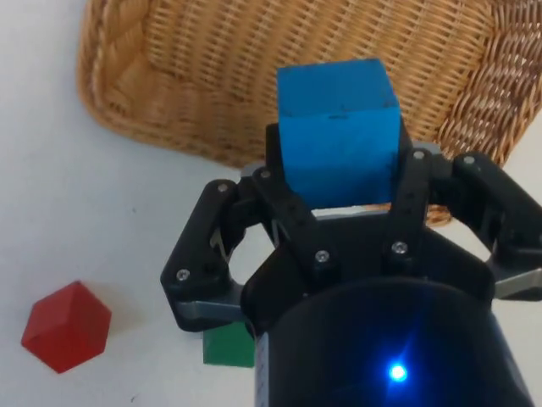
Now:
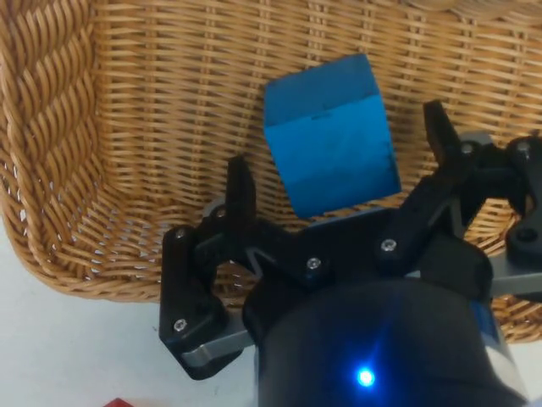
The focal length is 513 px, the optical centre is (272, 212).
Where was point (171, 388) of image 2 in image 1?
[132, 272]
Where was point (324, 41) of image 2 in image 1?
out of view
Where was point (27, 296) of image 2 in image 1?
[27, 156]
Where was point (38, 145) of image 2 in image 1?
out of view
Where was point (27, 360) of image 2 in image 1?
[2, 226]
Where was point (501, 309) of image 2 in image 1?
hidden
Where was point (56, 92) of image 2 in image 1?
out of view
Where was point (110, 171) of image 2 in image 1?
[148, 41]
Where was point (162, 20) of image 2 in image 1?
out of view
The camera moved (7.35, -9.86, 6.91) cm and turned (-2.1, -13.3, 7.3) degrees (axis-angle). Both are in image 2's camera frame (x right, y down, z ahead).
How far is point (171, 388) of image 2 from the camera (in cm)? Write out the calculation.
In image 1: (132, 272)
Lens distortion: small
Corrected for the turn = (132, 272) rotated by (2.1, 13.3, -7.3) degrees = (262, 261)
Parallax in y = 261 - 388 = -127 px
Pixels from centre = 261 - 212 = 49 px
Depth = (focal length · move down - pixels from centre · move ahead) / parallax = (513 · (-9.86) - 49 · 6.91) / (-127) = (-5058.18 - 338.59) / (-127) = -5396.77 / (-127) = 42.5 cm
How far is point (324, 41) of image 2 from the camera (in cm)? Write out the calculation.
In image 1: out of view, so can't triangulate
Depth by eye ≈ 24.9 cm
